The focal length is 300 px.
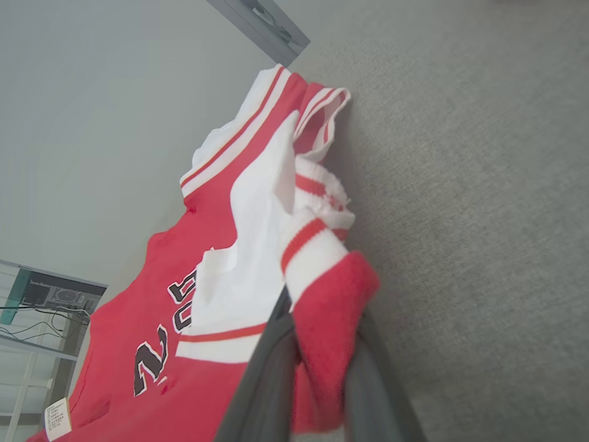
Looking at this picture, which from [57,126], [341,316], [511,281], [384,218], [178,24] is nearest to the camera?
[341,316]

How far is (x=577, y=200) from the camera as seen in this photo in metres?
0.086

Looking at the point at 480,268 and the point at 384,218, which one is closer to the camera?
the point at 480,268

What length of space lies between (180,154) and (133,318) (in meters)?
0.452

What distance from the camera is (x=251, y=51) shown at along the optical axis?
521 millimetres

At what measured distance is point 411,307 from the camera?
0.372 ft

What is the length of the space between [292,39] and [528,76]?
48.9 cm

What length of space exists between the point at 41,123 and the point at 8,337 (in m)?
1.143

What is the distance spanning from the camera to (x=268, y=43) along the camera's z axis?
1.687 feet

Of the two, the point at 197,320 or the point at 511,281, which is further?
the point at 197,320

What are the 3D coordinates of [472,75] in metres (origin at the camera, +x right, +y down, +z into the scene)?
(0.079, -0.065, 0.127)

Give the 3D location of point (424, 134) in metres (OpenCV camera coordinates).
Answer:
(0.060, -0.040, 0.135)

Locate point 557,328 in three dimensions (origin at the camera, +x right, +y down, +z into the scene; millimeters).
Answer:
(77, 32, 81)

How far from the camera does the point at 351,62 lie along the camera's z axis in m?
0.203

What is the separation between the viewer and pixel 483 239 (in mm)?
103

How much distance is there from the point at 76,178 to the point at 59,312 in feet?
2.775

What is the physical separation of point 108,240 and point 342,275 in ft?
2.967

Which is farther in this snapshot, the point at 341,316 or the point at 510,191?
the point at 510,191

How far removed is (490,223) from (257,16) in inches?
20.66

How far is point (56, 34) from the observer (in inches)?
18.82

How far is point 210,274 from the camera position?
19.2cm

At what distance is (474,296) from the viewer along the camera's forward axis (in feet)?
0.325

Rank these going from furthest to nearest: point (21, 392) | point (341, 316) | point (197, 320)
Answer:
point (21, 392), point (197, 320), point (341, 316)
